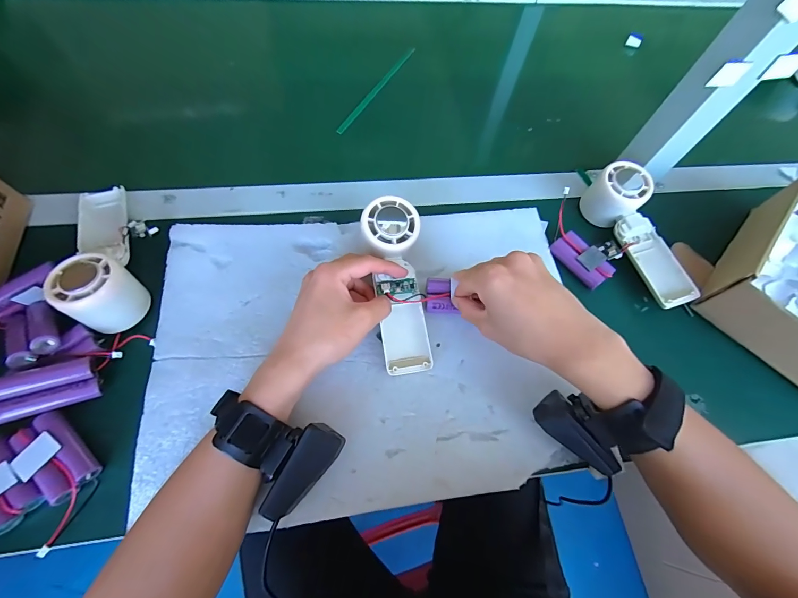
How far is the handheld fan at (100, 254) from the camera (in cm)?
33.9
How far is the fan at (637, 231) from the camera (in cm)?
38.8
